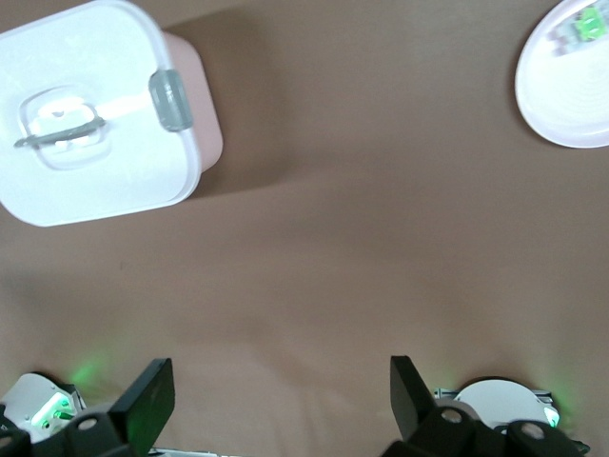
Operator: I'm wondering how far the surface at (4,282) is from the surface at (537,313). (in inches) A rough figure will do. Number only.
Robot: 43
Operator: How far does the camera sit from the surface at (345,251) in inches? A rough figure will do. Number only.
Robot: 24
Operator: As seen in the photo, which lies farther from the camera: the surface at (537,313) or the surface at (393,436)?
Robot: surface at (393,436)
Operator: Find the depth of the surface at (4,282). (in inches) A rough figure will do. Number only.
Robot: 33
Operator: Estimate how far the surface at (393,436) lies from the surface at (352,251) in the physical scene. (in inches) A rough figure will do. Number only.
Robot: 16
Operator: Which has more distance from the camera: the surface at (250,358) or the surface at (352,251)?
Robot: surface at (250,358)
